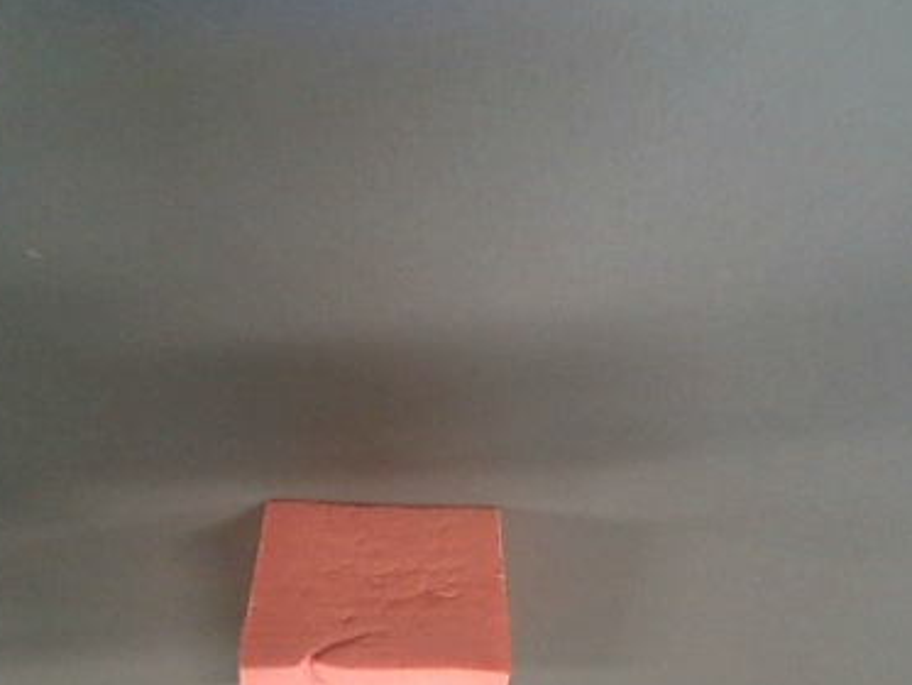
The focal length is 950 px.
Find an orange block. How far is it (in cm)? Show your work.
Position in the image: (377, 625)
Edge pixels: (240, 662), (509, 662)
Apparent span = 509 - 240 = 269 px
Real span ~ 6.1 cm
Distance = focal length * real span / apparent span = 950 * 6.1 / 269 = 21.5 cm
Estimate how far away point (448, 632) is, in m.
0.225
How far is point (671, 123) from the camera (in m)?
0.203
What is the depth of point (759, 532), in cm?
27.2
